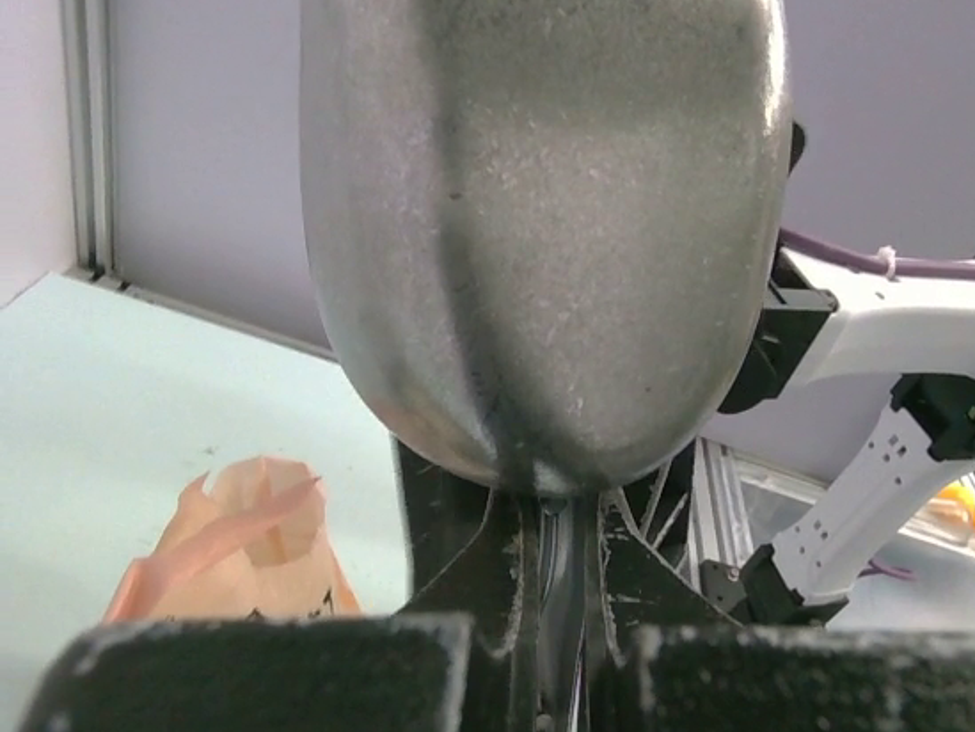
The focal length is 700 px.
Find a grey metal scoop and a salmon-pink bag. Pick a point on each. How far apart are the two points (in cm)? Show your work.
Grey metal scoop: at (546, 135), depth ≈ 8.7 cm
Salmon-pink bag: at (215, 553), depth ≈ 27.8 cm
Offset in the image plane ≈ 17.3 cm
Depth offset = 27.8 - 8.7 = 19.1 cm
Straight-line distance = √(offset in the image plane² + depth offset²) = √(17.3² + 19.1²) = 25.8 cm
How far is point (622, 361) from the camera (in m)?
0.102
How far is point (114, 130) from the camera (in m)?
0.703
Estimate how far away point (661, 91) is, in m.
0.090
